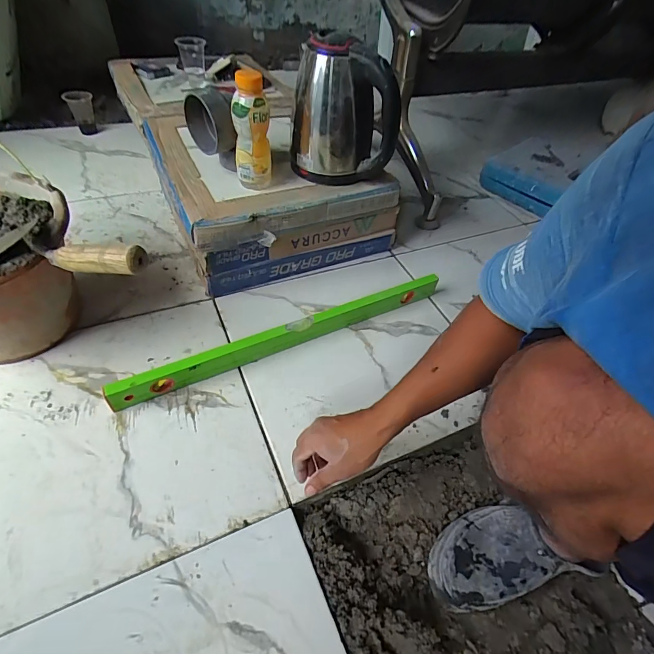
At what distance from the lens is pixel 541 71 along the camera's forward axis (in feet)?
3.32

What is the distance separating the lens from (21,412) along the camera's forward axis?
55.3 centimetres

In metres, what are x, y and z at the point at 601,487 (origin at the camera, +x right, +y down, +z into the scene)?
(0.151, 0.088, 0.213)

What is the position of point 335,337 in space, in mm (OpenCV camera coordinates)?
(16, 18, 696)

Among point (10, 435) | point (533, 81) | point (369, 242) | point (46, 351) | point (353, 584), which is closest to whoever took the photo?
point (353, 584)

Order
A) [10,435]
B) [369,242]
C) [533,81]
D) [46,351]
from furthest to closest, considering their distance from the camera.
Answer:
[533,81] > [369,242] > [46,351] > [10,435]

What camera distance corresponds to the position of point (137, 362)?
2.055 feet

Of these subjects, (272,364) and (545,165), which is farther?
(545,165)

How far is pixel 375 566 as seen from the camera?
0.50 meters

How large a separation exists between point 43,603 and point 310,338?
469 mm

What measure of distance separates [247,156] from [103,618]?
0.65 meters

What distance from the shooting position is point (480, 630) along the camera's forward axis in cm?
49.2

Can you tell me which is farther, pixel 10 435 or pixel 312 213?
pixel 312 213

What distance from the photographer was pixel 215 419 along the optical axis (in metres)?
0.57

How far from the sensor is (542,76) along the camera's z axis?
3.380 feet

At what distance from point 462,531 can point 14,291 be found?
67.4 centimetres

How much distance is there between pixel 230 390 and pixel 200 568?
0.791 ft

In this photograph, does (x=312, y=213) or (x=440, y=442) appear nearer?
(x=440, y=442)

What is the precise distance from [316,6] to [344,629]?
2567 millimetres

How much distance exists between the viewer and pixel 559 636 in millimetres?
472

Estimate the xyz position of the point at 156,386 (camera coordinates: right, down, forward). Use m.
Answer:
(-0.253, 0.089, 0.577)

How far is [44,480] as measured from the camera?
0.50m

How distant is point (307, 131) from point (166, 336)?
44.4 cm
